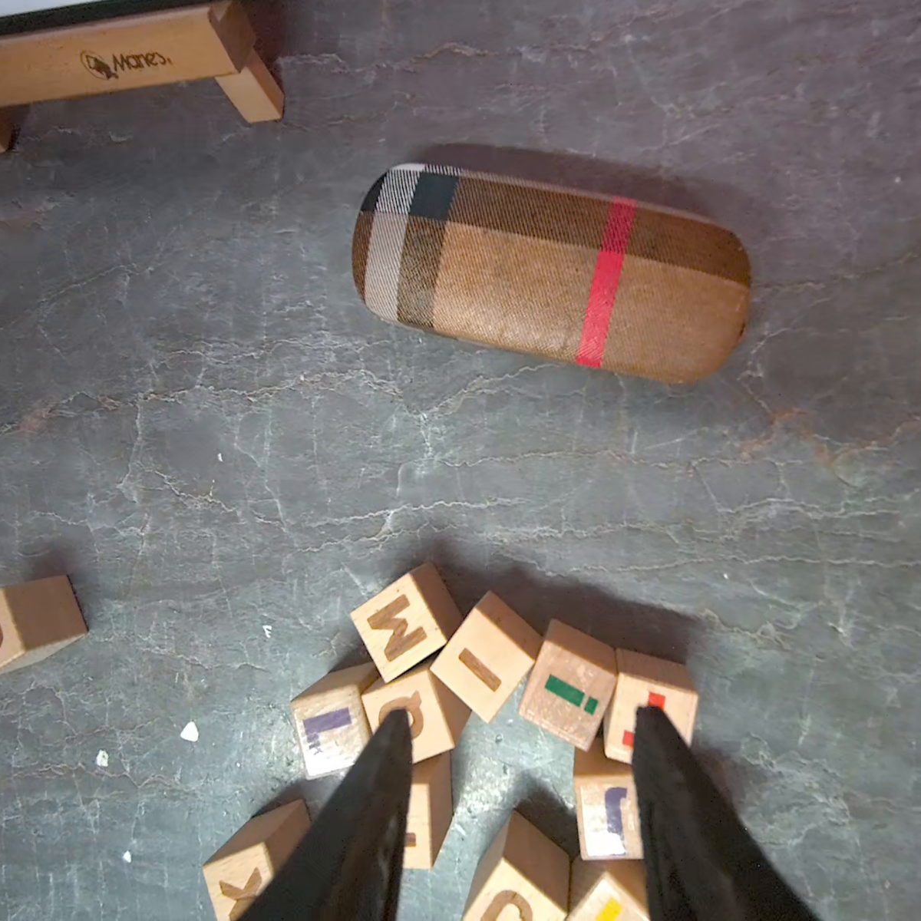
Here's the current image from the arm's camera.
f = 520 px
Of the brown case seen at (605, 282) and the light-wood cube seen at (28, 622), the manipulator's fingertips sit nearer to the brown case.
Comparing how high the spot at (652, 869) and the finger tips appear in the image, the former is lower.
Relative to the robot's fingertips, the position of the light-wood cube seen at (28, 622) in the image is higher.
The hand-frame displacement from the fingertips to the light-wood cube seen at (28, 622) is 224 mm to the left, 81 mm down and 113 mm forward.
